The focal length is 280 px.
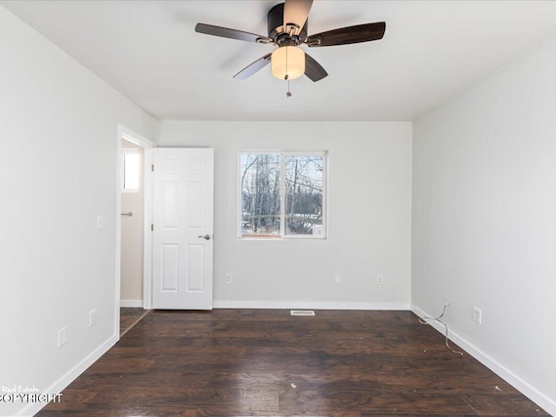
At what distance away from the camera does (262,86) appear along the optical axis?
2596 millimetres

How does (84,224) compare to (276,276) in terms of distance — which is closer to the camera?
(84,224)

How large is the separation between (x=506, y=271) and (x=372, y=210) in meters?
1.64

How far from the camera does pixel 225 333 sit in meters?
2.89

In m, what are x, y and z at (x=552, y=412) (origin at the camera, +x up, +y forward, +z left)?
(-1.30, 1.85, -1.74)

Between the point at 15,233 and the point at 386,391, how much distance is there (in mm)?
2622

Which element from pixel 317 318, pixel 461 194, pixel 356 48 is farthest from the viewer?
pixel 317 318

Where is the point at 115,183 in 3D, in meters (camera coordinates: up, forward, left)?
(0.24, 2.61, 1.55)

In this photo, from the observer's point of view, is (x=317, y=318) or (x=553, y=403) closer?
(x=553, y=403)

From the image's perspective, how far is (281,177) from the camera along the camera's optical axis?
380 centimetres

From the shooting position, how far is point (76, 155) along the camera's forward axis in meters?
2.11

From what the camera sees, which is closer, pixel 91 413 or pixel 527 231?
pixel 91 413

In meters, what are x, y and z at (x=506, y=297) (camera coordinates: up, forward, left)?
(-0.69, 2.24, -1.77)

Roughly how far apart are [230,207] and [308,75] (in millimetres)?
2120

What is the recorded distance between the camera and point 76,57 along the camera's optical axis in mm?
2040

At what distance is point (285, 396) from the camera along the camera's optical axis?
6.40 feet

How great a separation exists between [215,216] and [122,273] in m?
1.42

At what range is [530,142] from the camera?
2.05 meters

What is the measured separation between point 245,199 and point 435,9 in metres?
2.73

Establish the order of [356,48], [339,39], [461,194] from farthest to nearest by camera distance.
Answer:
[461,194] → [356,48] → [339,39]

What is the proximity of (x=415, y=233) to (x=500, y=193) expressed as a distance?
4.52 feet

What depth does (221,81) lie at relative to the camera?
2473mm

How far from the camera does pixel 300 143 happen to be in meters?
3.70
